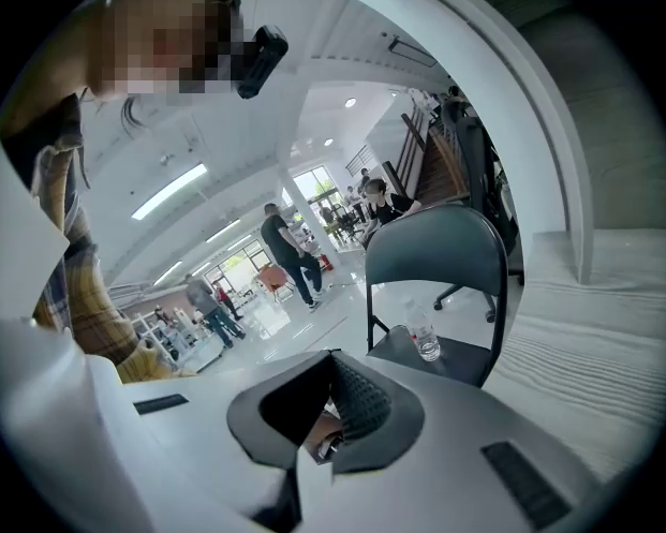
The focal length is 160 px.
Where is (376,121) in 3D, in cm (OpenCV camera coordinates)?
(116.7, -385.6, 337.1)

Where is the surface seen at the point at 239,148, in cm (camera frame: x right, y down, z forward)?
(-156.9, -200.1, 214.4)

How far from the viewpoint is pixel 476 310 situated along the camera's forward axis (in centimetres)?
80.2

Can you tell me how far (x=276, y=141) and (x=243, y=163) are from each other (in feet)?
2.48

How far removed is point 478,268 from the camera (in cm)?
25.9

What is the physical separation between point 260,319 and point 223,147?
3.31 meters

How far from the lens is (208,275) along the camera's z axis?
13.583 ft

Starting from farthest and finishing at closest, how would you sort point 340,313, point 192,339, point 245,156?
1. point 192,339
2. point 245,156
3. point 340,313

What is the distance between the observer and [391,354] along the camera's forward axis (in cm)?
50.4

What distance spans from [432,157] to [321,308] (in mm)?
4638

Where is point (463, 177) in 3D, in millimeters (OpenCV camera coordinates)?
(2336, -1602, 2204)

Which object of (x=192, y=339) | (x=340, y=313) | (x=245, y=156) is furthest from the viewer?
(x=192, y=339)

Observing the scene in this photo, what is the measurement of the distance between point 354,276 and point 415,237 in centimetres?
232.0

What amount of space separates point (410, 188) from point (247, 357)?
5026 millimetres

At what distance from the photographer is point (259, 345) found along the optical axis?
7.320ft

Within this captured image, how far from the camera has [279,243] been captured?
2139 mm

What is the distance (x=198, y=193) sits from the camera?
95.39 inches

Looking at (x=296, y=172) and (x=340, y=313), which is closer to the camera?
(x=340, y=313)

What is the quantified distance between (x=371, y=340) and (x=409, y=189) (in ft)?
14.00

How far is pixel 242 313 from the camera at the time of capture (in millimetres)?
4075

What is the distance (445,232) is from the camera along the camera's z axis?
12.58 inches

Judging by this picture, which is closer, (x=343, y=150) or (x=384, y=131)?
(x=384, y=131)
